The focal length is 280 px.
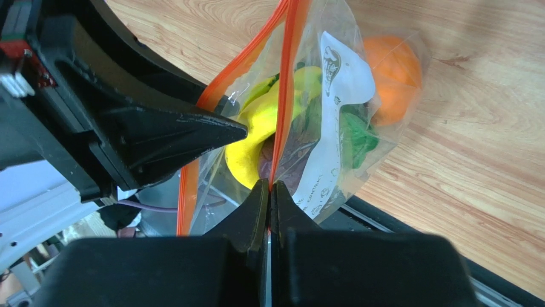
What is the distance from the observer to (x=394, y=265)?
0.103 feet

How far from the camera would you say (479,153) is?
28.2 centimetres

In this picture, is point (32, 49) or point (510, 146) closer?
point (32, 49)

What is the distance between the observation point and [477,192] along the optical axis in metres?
0.30

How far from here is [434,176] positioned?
0.32 metres

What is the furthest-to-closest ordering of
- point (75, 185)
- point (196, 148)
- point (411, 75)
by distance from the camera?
point (411, 75) → point (196, 148) → point (75, 185)

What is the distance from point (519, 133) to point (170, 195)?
26.56 inches

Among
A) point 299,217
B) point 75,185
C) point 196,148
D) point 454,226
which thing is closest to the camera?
point 299,217

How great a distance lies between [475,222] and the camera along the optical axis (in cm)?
31.3

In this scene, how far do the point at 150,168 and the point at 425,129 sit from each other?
0.28m

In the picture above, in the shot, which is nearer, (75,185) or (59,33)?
(59,33)

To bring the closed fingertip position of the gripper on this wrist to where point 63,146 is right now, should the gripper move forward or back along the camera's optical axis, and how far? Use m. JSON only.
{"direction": "back", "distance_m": 0.031}

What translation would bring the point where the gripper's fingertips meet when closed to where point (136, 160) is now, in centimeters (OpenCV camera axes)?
(-7.4, -1.3, 0.4)

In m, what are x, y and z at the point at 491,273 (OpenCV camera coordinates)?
(0.272, 0.147, 0.331)

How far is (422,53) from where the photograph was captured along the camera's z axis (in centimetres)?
27.0

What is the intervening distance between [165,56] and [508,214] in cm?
54.3

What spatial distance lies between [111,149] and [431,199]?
343 millimetres

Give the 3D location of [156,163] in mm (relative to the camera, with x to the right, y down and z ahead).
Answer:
(-70, 7, 172)

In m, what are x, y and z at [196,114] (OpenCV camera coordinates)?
(-0.041, -0.021, 0.154)

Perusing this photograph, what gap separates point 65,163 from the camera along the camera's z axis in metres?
0.13

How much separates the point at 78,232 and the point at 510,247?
0.99 metres

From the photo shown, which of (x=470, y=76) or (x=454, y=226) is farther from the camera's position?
(x=454, y=226)

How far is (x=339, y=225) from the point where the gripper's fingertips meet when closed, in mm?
316

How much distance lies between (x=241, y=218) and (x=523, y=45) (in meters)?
0.29

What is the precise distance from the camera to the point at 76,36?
0.326 ft

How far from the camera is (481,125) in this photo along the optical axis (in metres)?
0.27

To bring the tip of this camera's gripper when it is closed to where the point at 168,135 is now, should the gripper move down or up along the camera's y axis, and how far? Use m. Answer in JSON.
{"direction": "up", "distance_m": 0.027}
